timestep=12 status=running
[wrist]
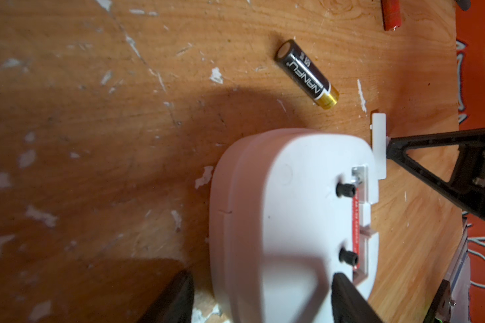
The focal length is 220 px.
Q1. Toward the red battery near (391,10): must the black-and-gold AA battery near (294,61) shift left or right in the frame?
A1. right

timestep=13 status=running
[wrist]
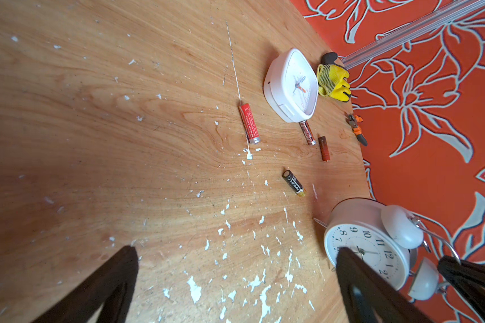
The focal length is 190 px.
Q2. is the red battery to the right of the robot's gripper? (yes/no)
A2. yes

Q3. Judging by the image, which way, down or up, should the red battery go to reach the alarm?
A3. up

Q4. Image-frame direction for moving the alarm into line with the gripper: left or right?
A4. left

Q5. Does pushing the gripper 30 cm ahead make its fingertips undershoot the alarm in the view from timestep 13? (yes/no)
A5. no

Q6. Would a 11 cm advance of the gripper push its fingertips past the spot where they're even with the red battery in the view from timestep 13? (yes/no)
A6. no

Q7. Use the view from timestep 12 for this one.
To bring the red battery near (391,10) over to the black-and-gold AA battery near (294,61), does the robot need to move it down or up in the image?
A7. down

